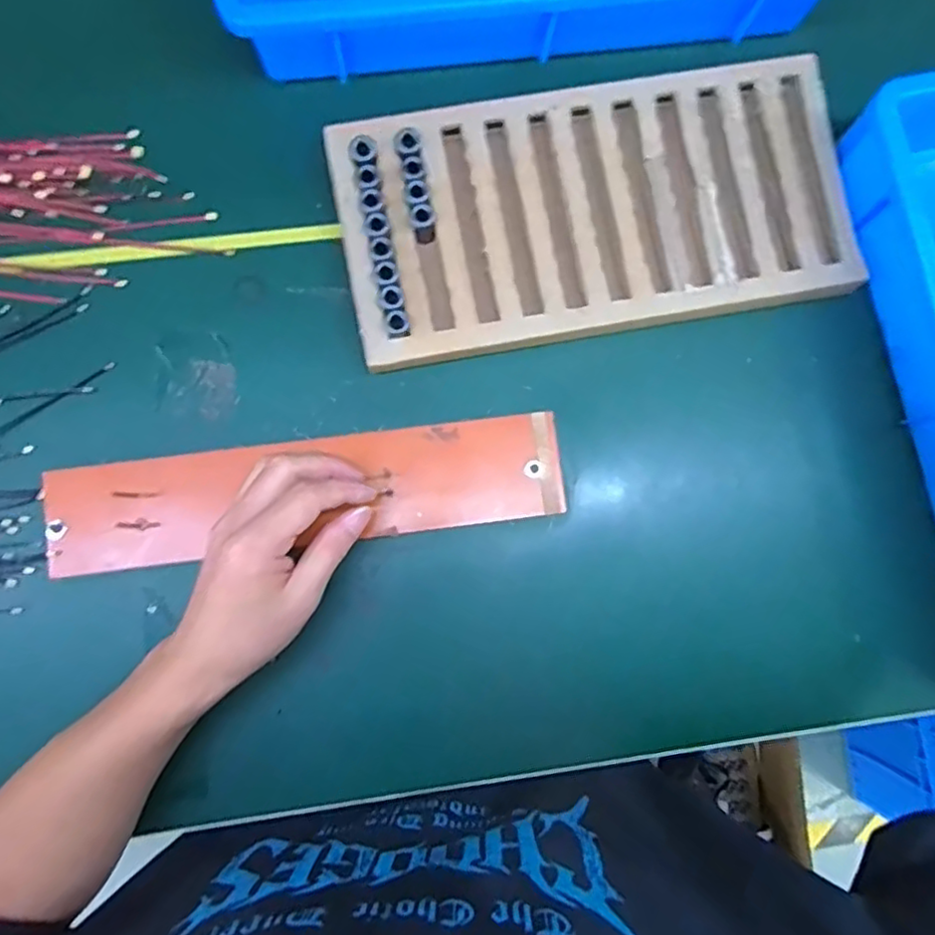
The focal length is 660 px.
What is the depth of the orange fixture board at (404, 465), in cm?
44.9
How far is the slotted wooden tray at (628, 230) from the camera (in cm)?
46.8
